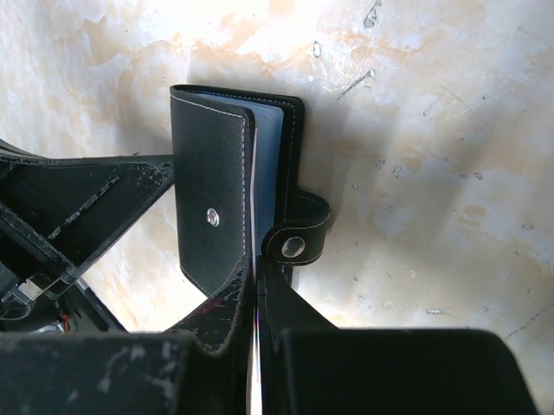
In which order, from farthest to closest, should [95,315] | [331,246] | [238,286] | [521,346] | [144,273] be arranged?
[95,315] → [144,273] → [331,246] → [521,346] → [238,286]

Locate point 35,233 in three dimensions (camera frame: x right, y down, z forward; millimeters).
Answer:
(-124, 13, 188)

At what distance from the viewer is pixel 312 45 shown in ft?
0.495

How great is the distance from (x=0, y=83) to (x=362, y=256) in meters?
0.404

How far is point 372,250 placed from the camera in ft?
0.528

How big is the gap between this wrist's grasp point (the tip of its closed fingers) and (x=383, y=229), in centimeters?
5.3

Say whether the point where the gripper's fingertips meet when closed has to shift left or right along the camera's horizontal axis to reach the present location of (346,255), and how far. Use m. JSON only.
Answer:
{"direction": "right", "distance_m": 0.038}

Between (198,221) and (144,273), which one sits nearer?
(198,221)

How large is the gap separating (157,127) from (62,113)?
12.9 centimetres

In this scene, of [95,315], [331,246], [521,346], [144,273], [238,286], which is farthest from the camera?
[95,315]

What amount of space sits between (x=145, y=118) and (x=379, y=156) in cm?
15.5

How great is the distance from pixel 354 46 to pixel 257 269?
90mm

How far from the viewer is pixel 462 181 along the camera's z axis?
131mm

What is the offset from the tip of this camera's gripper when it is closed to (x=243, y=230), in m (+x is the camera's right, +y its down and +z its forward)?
(-0.007, -0.012, 0.013)

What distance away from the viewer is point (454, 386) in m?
0.031

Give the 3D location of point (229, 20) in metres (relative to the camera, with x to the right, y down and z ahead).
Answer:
(-0.022, -0.087, 0.173)

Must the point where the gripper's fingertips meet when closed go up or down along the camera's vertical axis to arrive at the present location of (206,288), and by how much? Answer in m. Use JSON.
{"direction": "down", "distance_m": 0.022}

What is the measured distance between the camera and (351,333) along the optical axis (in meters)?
0.034

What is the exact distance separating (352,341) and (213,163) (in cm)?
14.0

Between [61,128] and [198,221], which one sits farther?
[61,128]

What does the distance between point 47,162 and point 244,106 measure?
0.375 ft

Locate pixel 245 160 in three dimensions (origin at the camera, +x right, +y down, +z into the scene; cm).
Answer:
(-1.3, -1.9, 14.8)

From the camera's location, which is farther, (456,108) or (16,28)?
(16,28)

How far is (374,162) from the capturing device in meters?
0.149

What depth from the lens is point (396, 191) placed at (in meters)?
0.147

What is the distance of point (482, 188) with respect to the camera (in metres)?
0.128

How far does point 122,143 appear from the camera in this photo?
0.849 ft
